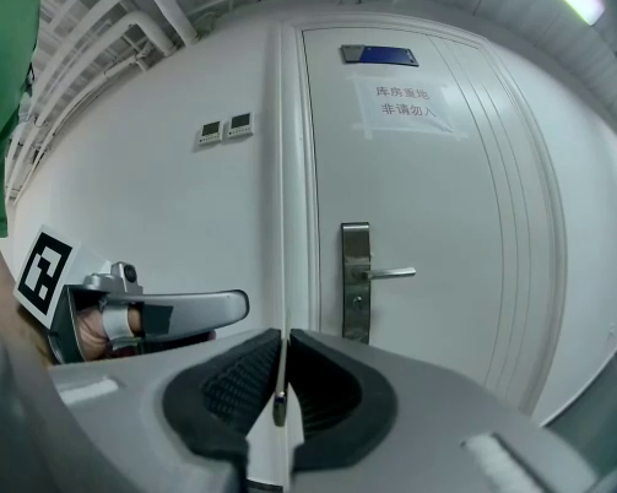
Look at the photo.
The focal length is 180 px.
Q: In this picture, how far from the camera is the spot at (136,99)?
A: 0.513 metres
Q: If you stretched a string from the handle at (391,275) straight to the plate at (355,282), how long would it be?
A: 0.089 metres
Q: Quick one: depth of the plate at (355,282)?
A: 0.436 metres
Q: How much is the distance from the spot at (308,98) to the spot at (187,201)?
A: 0.472 metres
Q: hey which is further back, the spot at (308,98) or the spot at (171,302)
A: The spot at (308,98)
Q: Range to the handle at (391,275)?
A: 0.427 metres
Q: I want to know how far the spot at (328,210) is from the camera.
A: 0.449 metres
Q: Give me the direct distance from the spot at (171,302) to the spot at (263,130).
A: 0.499 metres
